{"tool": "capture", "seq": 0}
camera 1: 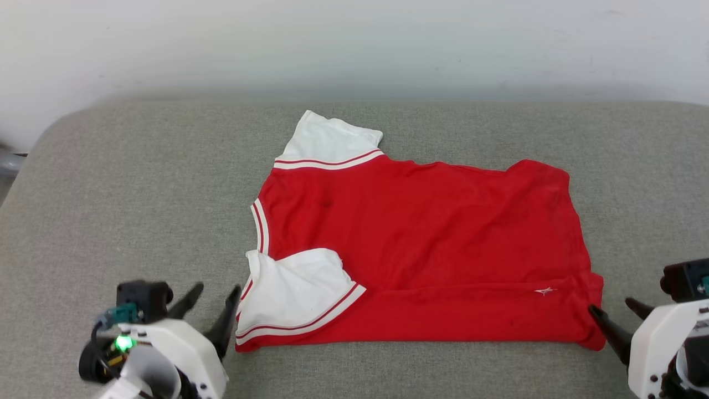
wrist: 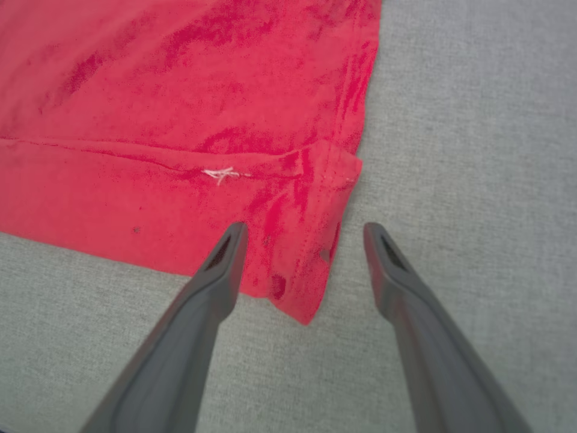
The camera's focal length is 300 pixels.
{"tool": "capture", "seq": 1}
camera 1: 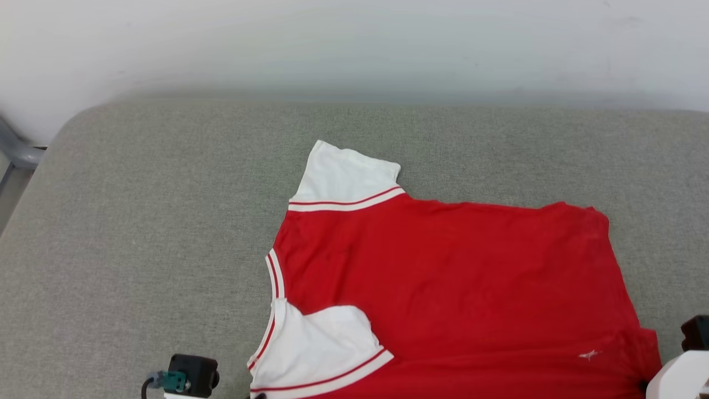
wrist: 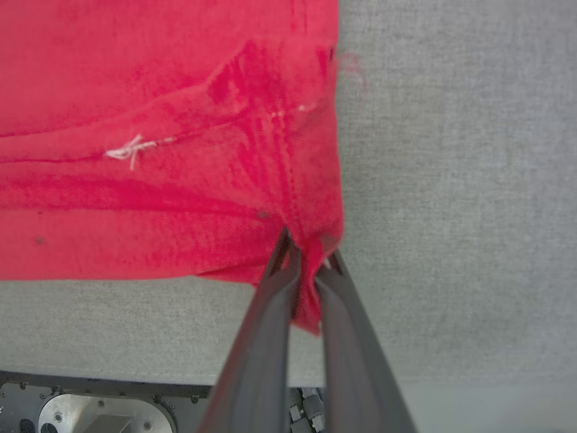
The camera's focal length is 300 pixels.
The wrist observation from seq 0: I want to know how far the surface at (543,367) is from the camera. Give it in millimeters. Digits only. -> 135
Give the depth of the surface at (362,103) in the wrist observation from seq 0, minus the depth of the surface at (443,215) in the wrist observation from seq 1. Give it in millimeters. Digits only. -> 43
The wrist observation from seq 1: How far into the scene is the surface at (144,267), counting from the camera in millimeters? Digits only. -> 136
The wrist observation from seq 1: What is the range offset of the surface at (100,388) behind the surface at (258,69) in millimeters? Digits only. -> 44
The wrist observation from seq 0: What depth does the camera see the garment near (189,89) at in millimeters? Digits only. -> 188
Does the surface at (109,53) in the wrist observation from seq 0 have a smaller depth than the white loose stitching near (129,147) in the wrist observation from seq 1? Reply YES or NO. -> NO
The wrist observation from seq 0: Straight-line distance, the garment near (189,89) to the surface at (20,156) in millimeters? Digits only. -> 121
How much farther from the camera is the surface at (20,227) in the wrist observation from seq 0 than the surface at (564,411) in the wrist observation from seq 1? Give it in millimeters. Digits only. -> 46
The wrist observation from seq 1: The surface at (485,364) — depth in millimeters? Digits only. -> 136
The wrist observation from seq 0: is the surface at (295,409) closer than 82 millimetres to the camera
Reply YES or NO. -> NO
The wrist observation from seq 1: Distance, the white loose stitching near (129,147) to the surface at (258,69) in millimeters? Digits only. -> 62
